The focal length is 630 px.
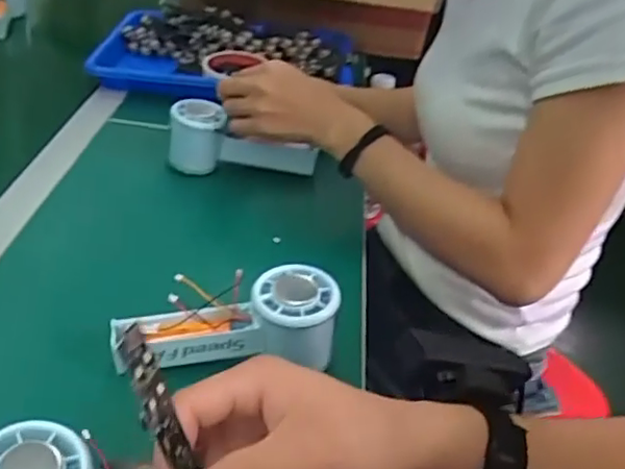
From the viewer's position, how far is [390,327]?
0.67 meters

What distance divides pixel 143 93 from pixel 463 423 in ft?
1.90

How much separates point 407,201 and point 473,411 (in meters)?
0.23

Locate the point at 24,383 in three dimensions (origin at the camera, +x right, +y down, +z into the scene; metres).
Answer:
(-0.253, 0.131, 0.529)

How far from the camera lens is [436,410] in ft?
1.09

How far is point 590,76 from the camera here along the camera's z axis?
469 millimetres

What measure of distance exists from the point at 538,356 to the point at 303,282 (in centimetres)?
35.7

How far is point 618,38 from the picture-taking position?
44.8cm

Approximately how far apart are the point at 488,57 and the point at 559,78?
78 millimetres

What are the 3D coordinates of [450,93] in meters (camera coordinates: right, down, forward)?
(0.124, -0.129, 0.598)

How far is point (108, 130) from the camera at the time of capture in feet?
2.21

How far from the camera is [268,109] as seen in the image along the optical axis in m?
0.57

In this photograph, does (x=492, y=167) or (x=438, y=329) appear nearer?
(x=492, y=167)

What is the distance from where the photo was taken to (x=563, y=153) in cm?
48.6

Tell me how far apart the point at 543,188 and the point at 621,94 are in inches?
3.17

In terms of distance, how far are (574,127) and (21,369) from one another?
1.587ft

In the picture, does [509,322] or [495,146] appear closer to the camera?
[495,146]

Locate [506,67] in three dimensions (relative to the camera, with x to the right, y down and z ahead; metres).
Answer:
(0.154, -0.135, 0.531)

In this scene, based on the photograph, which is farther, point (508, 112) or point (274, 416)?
point (508, 112)

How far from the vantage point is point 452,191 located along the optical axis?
52.7cm

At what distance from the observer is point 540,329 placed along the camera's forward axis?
0.65m

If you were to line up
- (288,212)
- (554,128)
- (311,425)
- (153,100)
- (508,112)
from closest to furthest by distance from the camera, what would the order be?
(311,425) < (554,128) < (508,112) < (288,212) < (153,100)

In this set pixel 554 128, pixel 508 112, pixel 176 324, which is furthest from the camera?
pixel 508 112
